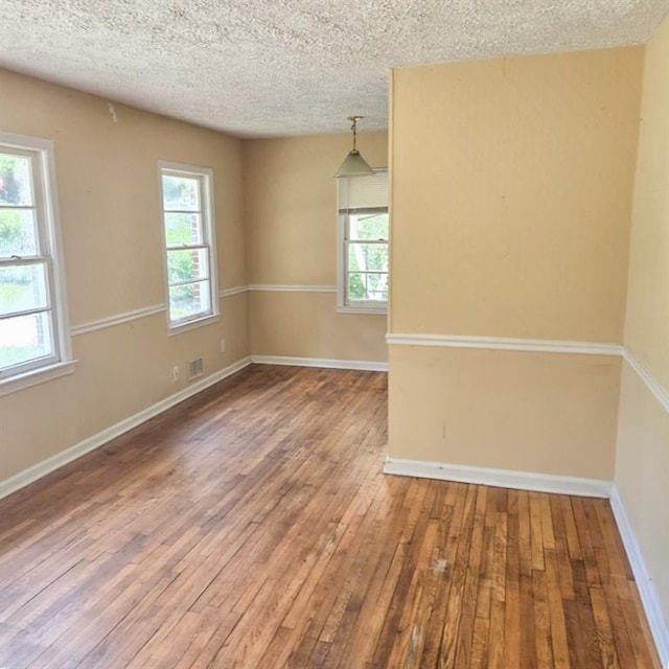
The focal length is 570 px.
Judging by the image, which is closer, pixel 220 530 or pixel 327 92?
pixel 220 530

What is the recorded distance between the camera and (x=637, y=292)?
2.78 meters

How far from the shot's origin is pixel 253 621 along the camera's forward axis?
2.23 metres

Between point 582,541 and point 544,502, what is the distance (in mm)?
427

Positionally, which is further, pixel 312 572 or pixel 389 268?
pixel 389 268

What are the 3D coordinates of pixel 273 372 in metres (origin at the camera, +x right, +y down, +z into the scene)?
(-0.66, 0.41, 6.14)

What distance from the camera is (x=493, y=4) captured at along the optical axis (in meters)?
2.33

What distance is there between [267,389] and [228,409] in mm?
659

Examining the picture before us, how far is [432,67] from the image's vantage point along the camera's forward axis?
3.14 m

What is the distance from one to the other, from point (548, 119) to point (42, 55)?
2662mm

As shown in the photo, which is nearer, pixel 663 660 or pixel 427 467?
pixel 663 660

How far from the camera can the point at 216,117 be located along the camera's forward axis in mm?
4723

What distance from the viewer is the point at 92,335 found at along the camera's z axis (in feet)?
13.0

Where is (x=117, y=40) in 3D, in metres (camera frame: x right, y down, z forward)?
(-1.04, -1.41, 2.73)

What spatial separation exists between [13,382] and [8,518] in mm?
778

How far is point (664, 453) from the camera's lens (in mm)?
2193

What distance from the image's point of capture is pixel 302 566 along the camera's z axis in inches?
102

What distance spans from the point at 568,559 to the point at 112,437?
123 inches

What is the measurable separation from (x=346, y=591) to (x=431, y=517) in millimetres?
779

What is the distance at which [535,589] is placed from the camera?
94.9 inches

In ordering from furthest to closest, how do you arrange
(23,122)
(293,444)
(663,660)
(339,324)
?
(339,324) > (293,444) > (23,122) > (663,660)

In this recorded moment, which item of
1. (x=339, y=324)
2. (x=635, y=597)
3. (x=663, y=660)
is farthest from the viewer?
(x=339, y=324)

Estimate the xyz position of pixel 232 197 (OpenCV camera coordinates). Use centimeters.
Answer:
(-106, -144, 595)
